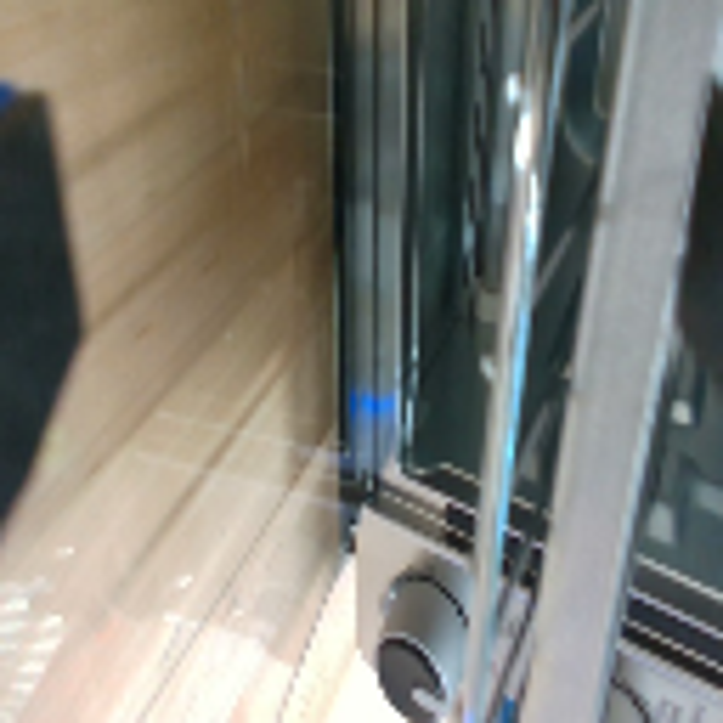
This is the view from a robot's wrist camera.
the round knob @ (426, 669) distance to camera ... 25.5 centimetres
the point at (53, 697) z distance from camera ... 16.2 centimetres
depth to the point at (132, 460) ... 17.3 centimetres
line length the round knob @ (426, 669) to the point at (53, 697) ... 13.5 centimetres
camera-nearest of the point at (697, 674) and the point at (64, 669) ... the point at (64, 669)
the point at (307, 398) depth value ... 25.3 centimetres
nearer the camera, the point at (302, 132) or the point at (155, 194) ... the point at (155, 194)
